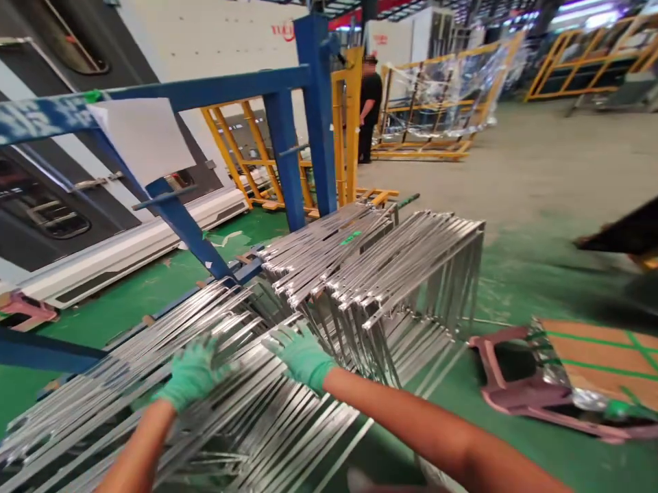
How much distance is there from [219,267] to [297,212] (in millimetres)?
394

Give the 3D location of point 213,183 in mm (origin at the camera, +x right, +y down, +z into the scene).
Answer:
(-1213, -888, 2087)

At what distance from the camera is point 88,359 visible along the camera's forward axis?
41.3cm

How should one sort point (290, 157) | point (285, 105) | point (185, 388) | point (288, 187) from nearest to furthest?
1. point (185, 388)
2. point (285, 105)
3. point (290, 157)
4. point (288, 187)

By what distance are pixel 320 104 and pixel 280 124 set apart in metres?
0.14

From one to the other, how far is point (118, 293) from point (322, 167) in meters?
2.37

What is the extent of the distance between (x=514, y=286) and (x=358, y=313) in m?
1.82

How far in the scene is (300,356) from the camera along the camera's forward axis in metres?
0.42

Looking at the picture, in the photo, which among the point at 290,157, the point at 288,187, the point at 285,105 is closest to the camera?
the point at 285,105

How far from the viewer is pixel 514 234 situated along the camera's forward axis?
2399 millimetres

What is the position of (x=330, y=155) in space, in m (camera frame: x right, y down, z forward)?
(-0.001, -0.399, 0.734)

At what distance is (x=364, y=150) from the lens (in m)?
3.12

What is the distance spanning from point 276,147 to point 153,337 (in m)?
0.77

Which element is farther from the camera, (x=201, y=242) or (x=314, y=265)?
(x=314, y=265)

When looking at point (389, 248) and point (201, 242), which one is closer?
point (201, 242)

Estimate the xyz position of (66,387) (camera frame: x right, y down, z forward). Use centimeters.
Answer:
(-57.9, 41.9, 36.5)

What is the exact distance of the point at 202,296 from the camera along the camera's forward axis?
0.57 metres

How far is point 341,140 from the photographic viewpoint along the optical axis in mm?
1553

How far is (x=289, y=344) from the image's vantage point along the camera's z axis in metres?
0.44

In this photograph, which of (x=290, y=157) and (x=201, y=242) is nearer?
(x=201, y=242)

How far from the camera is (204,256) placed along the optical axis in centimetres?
55.5

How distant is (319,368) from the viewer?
411 millimetres

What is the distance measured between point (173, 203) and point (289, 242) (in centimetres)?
42.6
